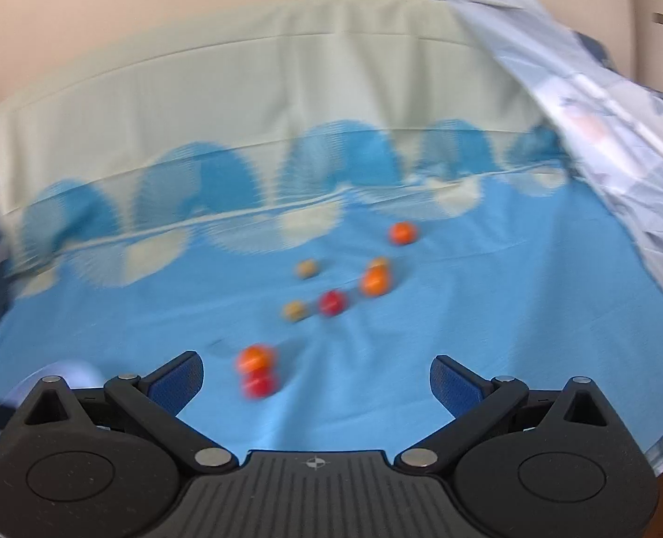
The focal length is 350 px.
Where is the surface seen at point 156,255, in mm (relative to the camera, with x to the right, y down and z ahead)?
(-309, -25, 566)

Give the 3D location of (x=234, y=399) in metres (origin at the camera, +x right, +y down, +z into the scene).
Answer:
(-0.098, 0.133, 0.333)

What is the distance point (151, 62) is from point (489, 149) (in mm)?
759

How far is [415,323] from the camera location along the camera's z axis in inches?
15.72

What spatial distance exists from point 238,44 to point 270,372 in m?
0.575

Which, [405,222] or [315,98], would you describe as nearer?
[405,222]

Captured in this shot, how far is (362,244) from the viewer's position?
1.769ft

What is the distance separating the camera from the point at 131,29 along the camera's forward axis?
522mm

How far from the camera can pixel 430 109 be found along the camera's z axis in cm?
68.3

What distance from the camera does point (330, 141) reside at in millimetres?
649

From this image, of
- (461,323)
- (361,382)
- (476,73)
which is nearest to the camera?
(361,382)

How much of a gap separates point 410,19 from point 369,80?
19.3 centimetres

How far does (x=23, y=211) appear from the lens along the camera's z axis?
499mm

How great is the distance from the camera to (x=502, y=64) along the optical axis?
0.657 metres

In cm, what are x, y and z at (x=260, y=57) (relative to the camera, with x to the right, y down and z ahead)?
(-12.9, -39.9, 56.3)

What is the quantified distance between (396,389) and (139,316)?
14.37 inches

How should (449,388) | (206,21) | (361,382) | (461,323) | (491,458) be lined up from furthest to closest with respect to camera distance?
(206,21)
(461,323)
(361,382)
(449,388)
(491,458)

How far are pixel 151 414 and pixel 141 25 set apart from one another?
797mm

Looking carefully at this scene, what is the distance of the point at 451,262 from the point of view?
0.487m

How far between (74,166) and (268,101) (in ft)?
1.322

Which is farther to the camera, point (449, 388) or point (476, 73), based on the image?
point (476, 73)

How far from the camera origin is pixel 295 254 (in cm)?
53.7

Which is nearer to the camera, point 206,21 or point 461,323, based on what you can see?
point 461,323
